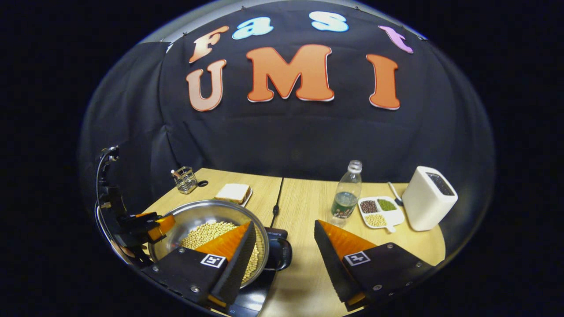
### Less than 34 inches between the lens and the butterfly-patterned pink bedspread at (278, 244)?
I can't see the butterfly-patterned pink bedspread here.

### Point to the counter.
(304, 193)

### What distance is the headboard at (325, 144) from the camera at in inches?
This photo doesn't show any headboard.

### Say the depth of the spot at (295, 114). Use inches.
21.6 inches

